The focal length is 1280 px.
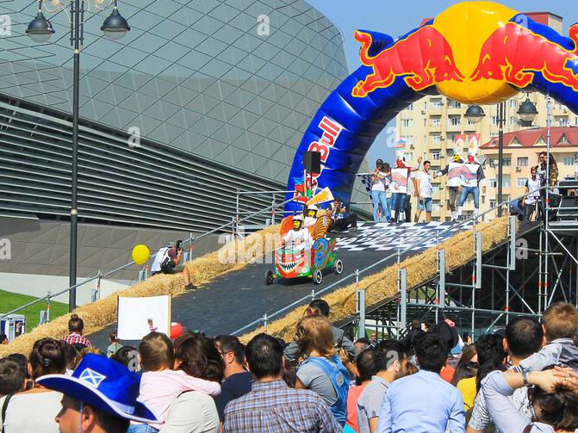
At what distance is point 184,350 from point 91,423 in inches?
129

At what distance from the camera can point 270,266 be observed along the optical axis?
2676 centimetres

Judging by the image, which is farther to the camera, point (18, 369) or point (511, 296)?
point (511, 296)

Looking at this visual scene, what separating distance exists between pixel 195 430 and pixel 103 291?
4265 centimetres

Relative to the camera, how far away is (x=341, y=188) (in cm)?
2955

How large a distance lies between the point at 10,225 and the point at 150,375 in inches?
1739

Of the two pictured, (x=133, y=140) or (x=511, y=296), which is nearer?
(x=511, y=296)

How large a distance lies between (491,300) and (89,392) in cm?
2356

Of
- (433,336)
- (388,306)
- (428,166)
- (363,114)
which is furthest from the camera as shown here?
(428,166)

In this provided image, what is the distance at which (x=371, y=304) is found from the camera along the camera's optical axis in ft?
72.4

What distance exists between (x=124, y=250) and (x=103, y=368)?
162 feet

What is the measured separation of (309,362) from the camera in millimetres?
8680

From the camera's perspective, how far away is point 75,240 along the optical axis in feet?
72.5

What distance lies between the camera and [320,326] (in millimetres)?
8914

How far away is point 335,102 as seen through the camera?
28.6 meters

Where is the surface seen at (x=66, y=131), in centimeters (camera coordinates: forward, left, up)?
(5118, 888, 340)

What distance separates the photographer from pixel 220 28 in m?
60.8

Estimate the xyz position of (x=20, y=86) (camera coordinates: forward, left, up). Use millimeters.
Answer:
(49995, 10478, 5062)

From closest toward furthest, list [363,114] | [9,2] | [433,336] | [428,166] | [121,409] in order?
1. [121,409]
2. [433,336]
3. [363,114]
4. [428,166]
5. [9,2]

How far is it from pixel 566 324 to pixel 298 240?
17265 mm

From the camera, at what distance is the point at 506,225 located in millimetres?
24333

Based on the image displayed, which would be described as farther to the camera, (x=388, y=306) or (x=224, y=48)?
(x=224, y=48)

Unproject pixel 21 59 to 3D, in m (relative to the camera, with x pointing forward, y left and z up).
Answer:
(50.46, 10.50, 6.15)
